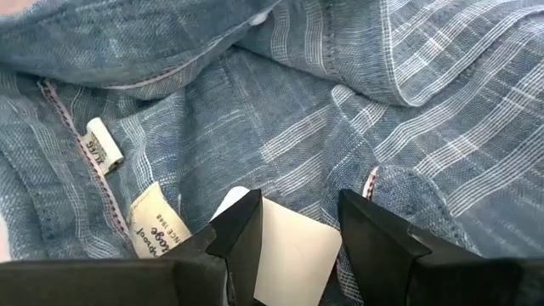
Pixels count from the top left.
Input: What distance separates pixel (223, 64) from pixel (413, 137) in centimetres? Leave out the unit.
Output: 9.4
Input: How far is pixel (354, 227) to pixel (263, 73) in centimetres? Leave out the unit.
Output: 8.4
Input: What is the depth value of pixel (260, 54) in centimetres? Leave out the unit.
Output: 13.5
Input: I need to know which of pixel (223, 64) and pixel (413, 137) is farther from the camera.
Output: pixel (223, 64)
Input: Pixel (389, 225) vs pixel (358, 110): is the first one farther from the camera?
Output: no
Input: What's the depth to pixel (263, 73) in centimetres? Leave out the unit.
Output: 13.5
